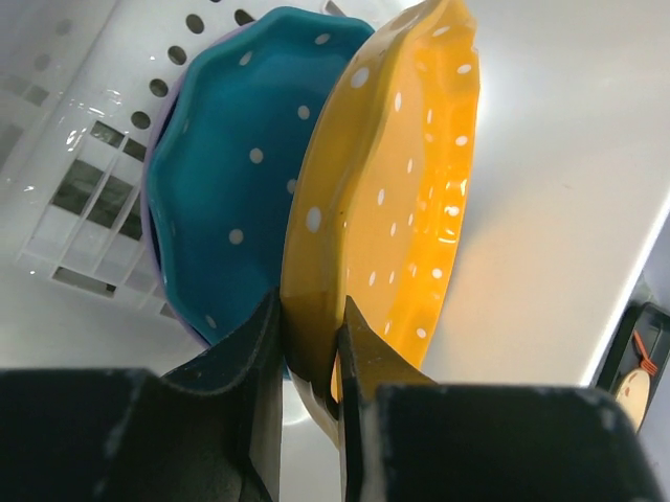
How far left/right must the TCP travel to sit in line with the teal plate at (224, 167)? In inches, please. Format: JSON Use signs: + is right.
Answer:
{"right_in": -2}
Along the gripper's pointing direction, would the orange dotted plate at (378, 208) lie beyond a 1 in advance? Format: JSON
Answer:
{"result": true}
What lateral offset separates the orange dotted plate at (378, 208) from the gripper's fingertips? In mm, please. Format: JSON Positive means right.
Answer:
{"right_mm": 26}
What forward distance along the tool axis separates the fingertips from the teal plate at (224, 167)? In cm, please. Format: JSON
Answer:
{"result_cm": 7}
